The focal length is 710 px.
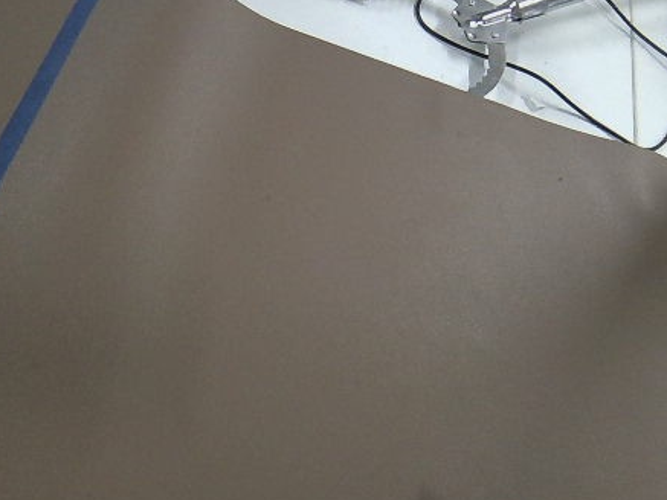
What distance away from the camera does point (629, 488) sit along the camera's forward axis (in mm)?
331

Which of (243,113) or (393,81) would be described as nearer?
(243,113)

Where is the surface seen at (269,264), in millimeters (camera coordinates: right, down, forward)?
(-30, 7, 334)

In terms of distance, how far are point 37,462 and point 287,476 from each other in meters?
0.097

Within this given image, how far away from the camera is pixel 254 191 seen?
35.0 centimetres

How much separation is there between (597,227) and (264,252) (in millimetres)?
193

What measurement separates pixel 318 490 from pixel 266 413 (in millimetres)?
38

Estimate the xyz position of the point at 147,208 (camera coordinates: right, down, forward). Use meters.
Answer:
(-0.087, -0.019, 0.330)

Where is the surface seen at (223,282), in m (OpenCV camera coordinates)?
(-0.050, 0.015, 0.323)

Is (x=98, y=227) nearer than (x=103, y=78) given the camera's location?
Yes

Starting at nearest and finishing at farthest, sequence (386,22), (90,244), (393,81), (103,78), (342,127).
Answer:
(90,244) → (103,78) → (342,127) → (393,81) → (386,22)

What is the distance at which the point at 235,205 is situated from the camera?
344 millimetres

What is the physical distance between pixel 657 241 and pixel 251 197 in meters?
0.234

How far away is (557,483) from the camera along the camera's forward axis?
32.2 cm

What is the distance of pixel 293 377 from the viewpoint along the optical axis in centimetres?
31.1

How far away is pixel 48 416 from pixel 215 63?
202mm

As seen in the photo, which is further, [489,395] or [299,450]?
[489,395]

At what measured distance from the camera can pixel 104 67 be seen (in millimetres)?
360

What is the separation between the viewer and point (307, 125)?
0.379 metres

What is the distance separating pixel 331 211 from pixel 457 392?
0.354ft

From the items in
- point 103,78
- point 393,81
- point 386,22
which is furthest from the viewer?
point 386,22

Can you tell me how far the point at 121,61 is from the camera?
36.5 cm

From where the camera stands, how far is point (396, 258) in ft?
1.166
